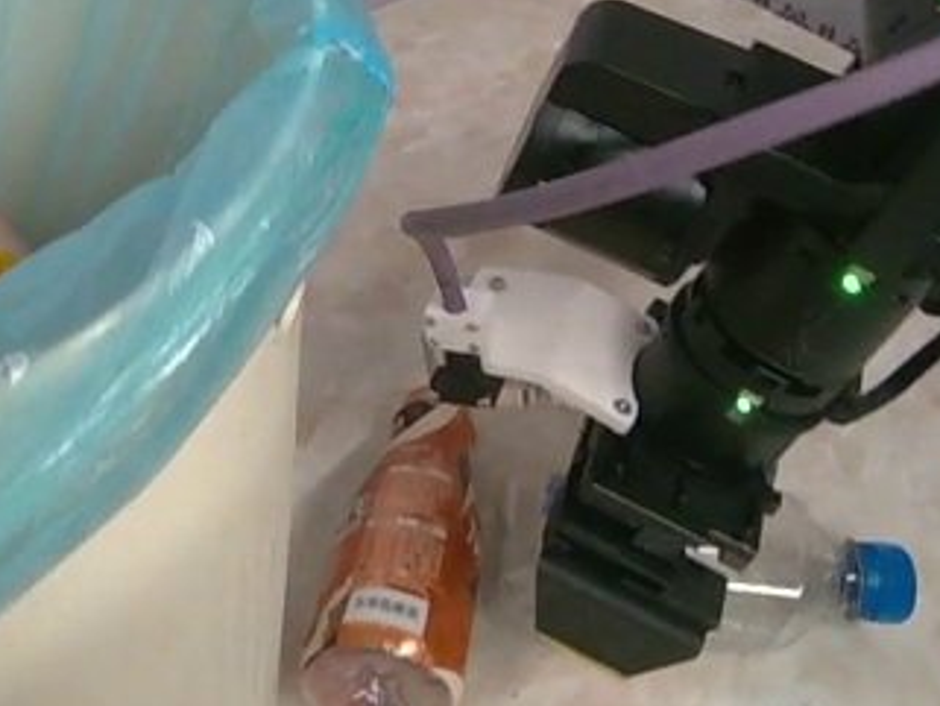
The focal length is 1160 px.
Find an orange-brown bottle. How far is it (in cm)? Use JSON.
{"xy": [393, 619], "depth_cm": 39.3}
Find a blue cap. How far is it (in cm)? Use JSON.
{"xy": [882, 566], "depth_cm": 44.6}
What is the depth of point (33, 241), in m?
0.393
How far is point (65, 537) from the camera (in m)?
0.186
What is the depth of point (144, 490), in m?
0.215
